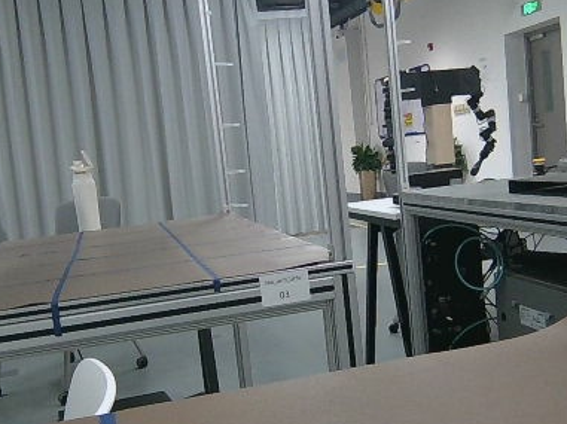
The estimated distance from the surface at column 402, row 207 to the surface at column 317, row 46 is 1358 millimetres.
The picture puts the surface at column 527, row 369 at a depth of 455 millimetres.
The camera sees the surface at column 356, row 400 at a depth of 433 millimetres.
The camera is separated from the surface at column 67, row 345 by 1032 millimetres.
